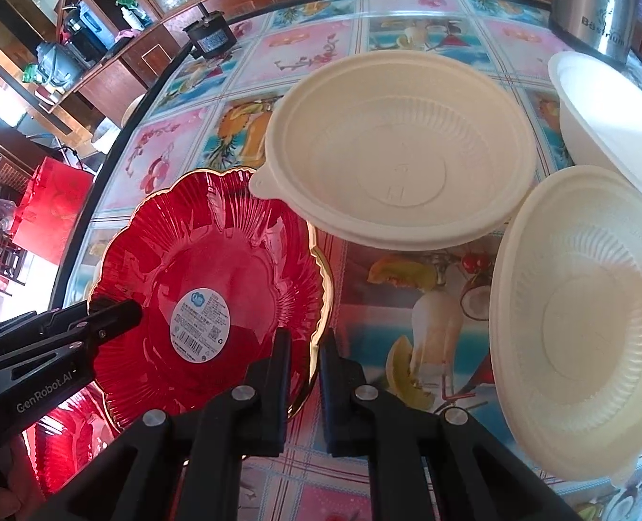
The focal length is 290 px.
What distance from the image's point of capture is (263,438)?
64 mm

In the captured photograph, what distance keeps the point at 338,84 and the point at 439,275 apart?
5.86 inches

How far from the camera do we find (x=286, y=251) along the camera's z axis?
15.7cm

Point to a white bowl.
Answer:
[611, 124]

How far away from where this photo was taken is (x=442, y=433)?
6.2 centimetres

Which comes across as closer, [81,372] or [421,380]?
[81,372]

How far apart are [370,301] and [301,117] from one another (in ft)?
0.43

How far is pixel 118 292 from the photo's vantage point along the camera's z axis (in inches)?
6.17

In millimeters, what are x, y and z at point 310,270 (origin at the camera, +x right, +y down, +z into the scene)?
(-5, 5, 144)

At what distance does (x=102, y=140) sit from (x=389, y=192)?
184.2 cm

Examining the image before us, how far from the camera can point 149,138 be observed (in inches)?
11.84

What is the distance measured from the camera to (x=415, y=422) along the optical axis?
0.224 feet

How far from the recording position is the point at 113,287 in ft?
0.51

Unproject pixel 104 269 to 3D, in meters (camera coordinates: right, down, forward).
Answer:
(-0.142, 0.006, 0.154)

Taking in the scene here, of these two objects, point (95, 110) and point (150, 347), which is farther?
point (95, 110)

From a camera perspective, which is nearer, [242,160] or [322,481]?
[322,481]

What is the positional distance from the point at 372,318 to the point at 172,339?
0.400 ft

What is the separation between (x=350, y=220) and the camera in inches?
5.09
